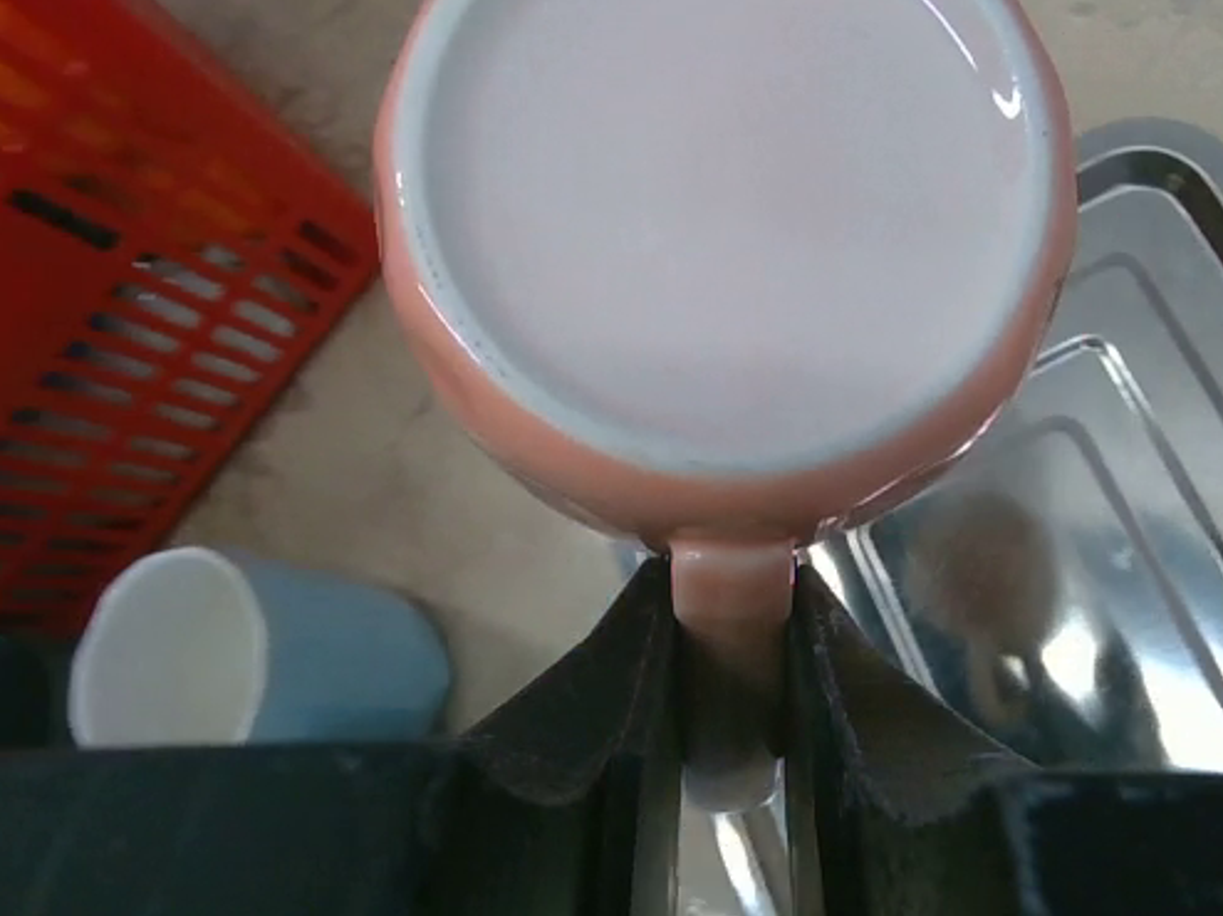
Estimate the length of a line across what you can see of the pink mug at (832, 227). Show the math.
Actual size ≈ 7.3 cm
Edge pixels: (485, 447), (1058, 84)
Size in the image = √((1058 - 485)² + (447 - 84)²) = 678 px
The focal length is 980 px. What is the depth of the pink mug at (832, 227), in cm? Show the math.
Distance from the camera = focal length × actual size / size in the image = 980 × 7.3 / 678 = 10.6 cm
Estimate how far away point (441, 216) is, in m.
0.101
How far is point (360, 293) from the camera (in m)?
0.462
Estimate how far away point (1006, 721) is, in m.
0.323
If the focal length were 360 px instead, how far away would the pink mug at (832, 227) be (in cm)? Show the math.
Distance from the camera = focal length × actual size / size in the image = 360 × 7.3 / 678 = 3.9 cm
